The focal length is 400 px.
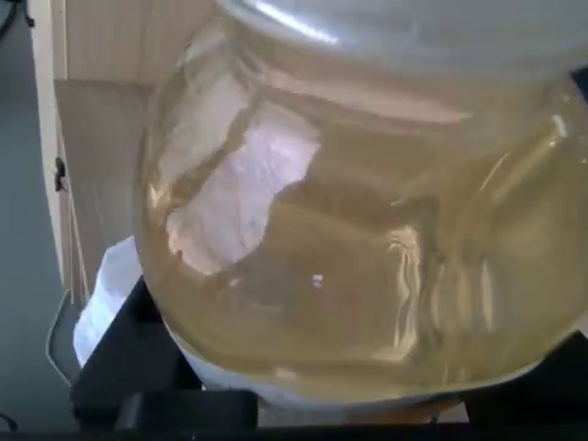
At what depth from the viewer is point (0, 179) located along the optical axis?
1390mm

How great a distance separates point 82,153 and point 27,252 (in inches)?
33.45

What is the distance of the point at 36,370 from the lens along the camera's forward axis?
39.25 inches

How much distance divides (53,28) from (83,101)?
12.1 cm

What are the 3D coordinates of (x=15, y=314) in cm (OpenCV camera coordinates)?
(-78.2, 26.3, 108.0)

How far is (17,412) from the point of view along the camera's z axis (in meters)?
0.915

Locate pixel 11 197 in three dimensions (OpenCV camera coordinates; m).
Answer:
(-0.993, -0.080, 1.354)

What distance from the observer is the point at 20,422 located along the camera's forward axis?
0.884m

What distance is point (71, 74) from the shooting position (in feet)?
2.217

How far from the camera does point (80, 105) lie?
2.232ft

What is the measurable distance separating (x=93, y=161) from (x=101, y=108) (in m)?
0.157

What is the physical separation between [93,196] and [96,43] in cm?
29.6

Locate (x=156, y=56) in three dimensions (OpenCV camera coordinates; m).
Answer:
(-0.250, -0.297, 0.709)

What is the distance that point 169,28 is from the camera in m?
0.684

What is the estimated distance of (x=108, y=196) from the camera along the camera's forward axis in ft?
1.795

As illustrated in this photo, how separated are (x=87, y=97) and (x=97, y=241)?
35.8 centimetres

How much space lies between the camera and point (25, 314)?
1.089m

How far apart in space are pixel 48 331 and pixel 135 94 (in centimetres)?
74.8
